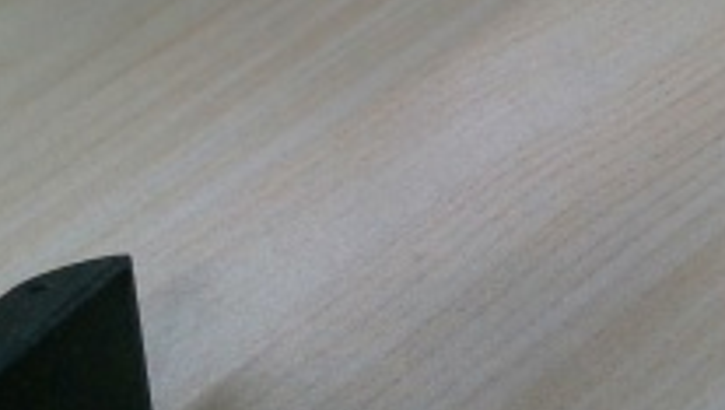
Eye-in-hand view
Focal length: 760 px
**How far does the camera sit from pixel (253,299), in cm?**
17 cm.

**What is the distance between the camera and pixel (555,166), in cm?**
18 cm.

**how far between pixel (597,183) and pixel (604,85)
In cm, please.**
3 cm.

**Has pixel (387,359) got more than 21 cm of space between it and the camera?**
No.

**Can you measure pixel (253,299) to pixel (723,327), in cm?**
10 cm.

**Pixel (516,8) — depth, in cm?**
21 cm.

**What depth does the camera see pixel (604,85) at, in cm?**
19 cm.

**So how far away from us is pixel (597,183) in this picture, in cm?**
17 cm.

